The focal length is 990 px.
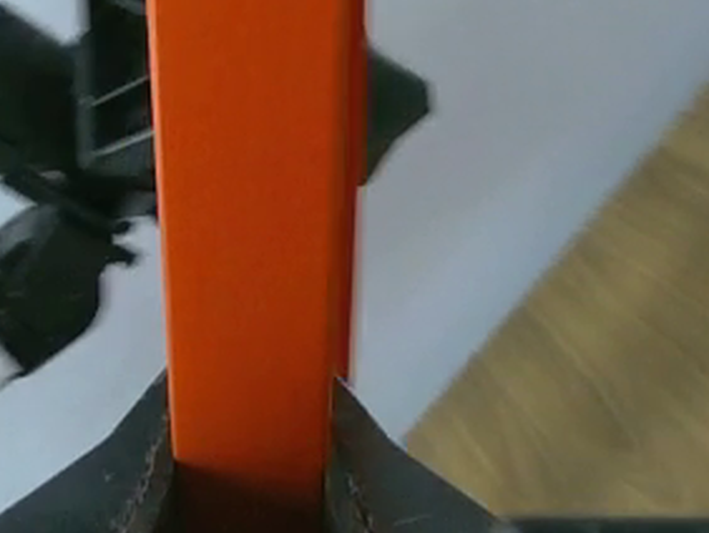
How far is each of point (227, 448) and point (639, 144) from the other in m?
0.78

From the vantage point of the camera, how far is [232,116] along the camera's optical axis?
3.10 inches

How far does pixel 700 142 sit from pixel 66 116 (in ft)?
1.43

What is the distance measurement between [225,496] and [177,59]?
0.05 m

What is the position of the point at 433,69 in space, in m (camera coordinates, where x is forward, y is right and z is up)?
(0.763, 0.065, 0.165)

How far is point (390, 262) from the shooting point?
829 mm

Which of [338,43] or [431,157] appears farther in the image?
[431,157]

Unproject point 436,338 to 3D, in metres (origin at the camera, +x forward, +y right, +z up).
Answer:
(0.859, 0.073, -0.061)

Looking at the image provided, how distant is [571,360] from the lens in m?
0.65

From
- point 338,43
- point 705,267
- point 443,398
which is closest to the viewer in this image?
point 338,43

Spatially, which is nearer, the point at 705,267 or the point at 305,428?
the point at 305,428

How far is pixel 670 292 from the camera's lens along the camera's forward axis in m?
0.61

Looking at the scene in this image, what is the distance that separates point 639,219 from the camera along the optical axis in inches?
26.19

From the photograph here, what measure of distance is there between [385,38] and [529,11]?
124mm

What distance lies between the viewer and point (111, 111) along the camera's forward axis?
0.38 metres

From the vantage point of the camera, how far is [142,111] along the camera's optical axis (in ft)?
1.24

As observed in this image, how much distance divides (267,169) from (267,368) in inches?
0.80

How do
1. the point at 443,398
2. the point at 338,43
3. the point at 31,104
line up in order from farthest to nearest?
the point at 443,398 → the point at 31,104 → the point at 338,43

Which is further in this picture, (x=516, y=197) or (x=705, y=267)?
(x=516, y=197)

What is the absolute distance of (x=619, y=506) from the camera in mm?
559

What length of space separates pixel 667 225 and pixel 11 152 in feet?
1.41

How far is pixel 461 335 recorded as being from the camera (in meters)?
0.86

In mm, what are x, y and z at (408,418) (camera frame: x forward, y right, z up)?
(861, 48, -134)
